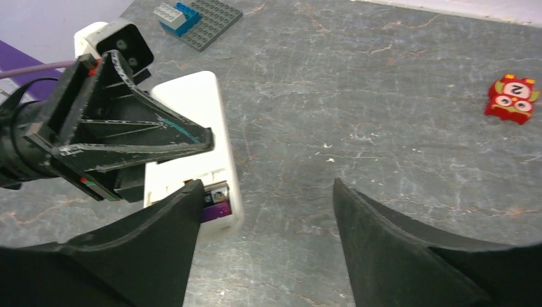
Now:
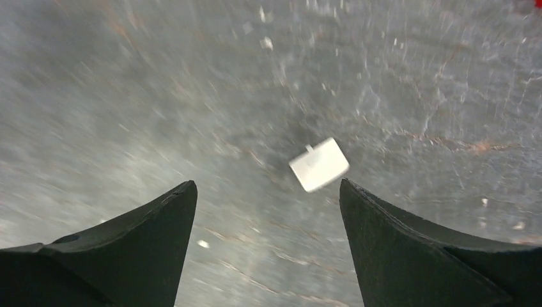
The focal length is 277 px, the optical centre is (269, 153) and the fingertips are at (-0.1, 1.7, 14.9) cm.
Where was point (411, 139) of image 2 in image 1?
[451, 210]
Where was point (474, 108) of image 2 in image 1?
[492, 183]
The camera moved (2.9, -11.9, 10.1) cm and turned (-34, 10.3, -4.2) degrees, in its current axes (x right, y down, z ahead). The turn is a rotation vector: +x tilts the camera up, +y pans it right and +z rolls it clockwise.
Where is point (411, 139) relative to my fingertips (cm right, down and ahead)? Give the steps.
Match in image 1: (451, 210)
Lens distortion: small
Corrected for the turn = (451, 210) rotated by (34, -10.3, 4.2) degrees = (394, 53)
Shift in y = 53 - 139 = -86 px
Pixels from centre = 53 - 153 = -100 px
Depth = (focal length · move down - pixels from centre · move ahead) / shift = (277 · (-11.9) - (-100) · 10.1) / (-86) = (-3296.3 - (-1010)) / (-86) = -2286.3 / (-86) = 26.6 cm
Right of the camera ≈ 13.8 cm
Down from the camera ≈ -1.4 cm
Offset = (right, down, depth) - fingertips = (13.8, -1.4, 26.6) - (-0.1, 1.7, 14.9) = (13.9, -3.1, 11.7) cm
If I closed now, would that point be between the fingertips? no
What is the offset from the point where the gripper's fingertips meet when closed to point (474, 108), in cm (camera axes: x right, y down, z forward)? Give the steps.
Match in image 1: (492, 183)
Lens distortion: small
Corrected for the turn = (492, 183) rotated by (34, -10.3, 4.2) degrees = (439, 29)
Shift in y = 29 - 108 = -79 px
Pixels from centre = 29 - 153 = -124 px
Depth = (focal length · move down - pixels from centre · move ahead) / shift = (277 · (-11.9) - (-124) · 10.1) / (-79) = (-3296.3 - (-1252.4)) / (-79) = -2043.9 / (-79) = 25.9 cm
Right of the camera ≈ 19.4 cm
Down from the camera ≈ -4.3 cm
Offset = (right, down, depth) - fingertips = (19.4, -4.3, 25.9) - (-0.1, 1.7, 14.9) = (19.5, -6.0, 11.0) cm
If I closed now, would that point be between the fingertips? no
